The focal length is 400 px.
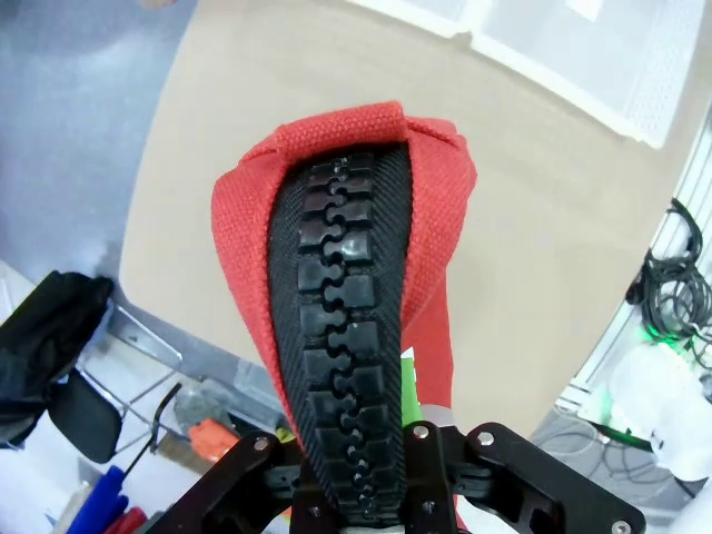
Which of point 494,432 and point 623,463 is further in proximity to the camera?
point 623,463

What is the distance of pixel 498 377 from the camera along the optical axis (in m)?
0.470

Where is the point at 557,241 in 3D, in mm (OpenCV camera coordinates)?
(222, -35, 410)

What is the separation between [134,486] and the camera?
1.551 meters

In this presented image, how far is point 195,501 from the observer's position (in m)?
0.079

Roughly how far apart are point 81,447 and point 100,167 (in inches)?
47.17

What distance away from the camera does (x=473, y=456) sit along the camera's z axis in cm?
9.5

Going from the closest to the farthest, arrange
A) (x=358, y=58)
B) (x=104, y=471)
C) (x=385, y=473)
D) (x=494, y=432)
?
(x=385, y=473), (x=494, y=432), (x=358, y=58), (x=104, y=471)

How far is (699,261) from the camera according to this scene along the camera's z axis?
0.521 metres

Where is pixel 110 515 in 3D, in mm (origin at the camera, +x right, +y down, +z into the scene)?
(-868, 850, 1039)

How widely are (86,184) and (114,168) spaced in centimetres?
18.0

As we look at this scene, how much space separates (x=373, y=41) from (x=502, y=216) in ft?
0.744

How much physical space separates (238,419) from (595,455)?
1625 mm

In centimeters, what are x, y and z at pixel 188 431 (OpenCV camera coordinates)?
(-71.8, 66.8, 151.8)

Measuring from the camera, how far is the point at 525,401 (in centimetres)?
47.7

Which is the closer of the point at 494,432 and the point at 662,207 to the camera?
the point at 494,432

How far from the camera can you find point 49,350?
1138 mm

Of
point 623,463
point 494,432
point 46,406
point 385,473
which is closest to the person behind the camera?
point 385,473

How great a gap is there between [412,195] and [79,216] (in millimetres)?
1867

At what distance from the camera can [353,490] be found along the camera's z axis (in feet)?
0.247

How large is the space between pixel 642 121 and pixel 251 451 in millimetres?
442

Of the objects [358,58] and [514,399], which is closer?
[358,58]

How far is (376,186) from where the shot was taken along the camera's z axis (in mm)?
75
